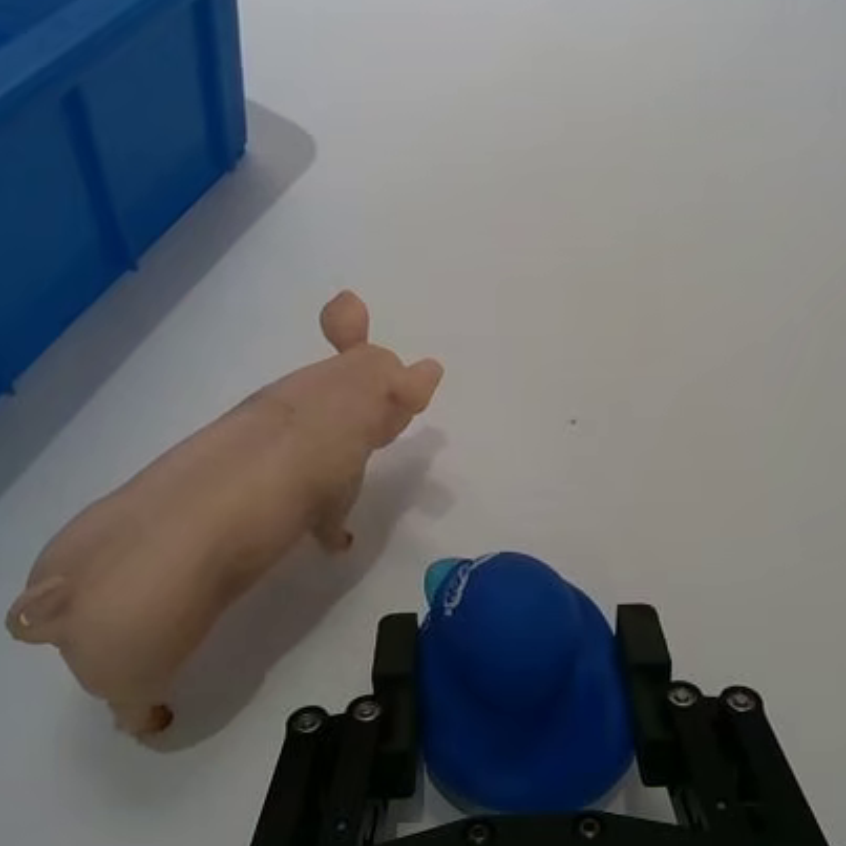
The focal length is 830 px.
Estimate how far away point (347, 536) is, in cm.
18.8
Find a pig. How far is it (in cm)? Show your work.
Position in the image: (229, 511)
Edge pixels: (72, 671), (392, 351)
Span in pixels = sqrt((392 - 72)^2 + (671 - 351)^2) = 453 px
Real span ≈ 8.2 cm
Distance = focal length * real span / span in pixels = 830 * 8.2 / 453 = 15.0 cm
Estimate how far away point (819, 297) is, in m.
0.267
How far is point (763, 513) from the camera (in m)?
0.218
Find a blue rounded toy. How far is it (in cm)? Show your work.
Position in the image: (521, 700)
Edge pixels: (421, 688), (620, 677)
Span in pixels = sqrt((620 - 421)^2 + (688 - 677)^2) = 199 px
Real span ≈ 3.7 cm
Distance = focal length * real span / span in pixels = 830 * 3.7 / 199 = 15.4 cm
